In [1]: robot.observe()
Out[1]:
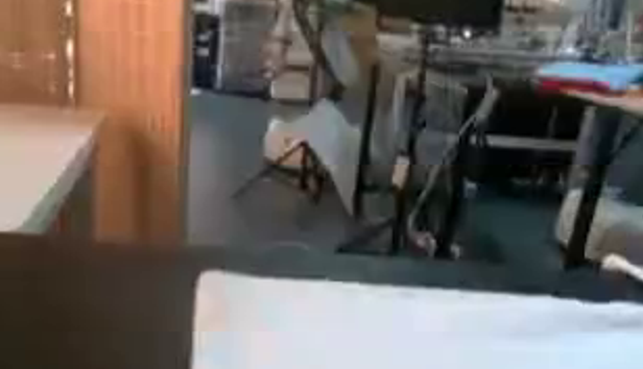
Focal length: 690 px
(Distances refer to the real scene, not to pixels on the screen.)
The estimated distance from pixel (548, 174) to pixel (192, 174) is 2072 millimetres.
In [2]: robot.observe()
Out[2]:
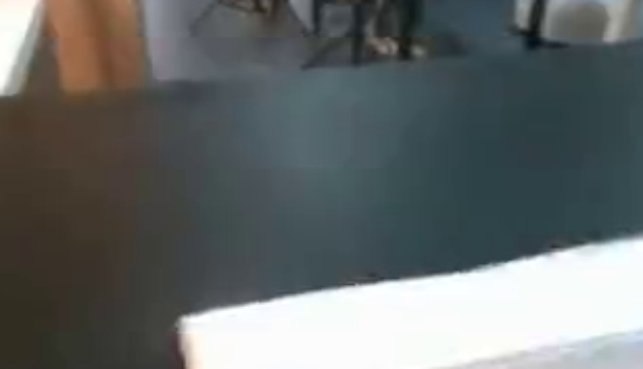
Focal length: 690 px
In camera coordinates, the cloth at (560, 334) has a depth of 297 millimetres.
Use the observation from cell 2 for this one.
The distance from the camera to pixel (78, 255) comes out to 393 millimetres.
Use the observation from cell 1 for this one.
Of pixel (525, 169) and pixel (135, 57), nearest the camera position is pixel (135, 57).
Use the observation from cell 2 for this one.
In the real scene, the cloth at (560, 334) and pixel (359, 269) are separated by 123 millimetres, point to point.
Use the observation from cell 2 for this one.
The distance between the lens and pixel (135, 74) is 1062 millimetres.
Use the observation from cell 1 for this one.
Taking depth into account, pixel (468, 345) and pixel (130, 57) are 778 millimetres apart.
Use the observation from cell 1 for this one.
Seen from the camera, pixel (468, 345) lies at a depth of 458 millimetres.
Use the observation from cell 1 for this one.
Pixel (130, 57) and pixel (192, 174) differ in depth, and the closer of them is pixel (130, 57).
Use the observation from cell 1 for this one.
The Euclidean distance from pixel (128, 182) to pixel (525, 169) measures 3559 millimetres.
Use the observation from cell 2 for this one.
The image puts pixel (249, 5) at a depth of 3699 millimetres.
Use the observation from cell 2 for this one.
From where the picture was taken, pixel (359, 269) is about 392 millimetres away.
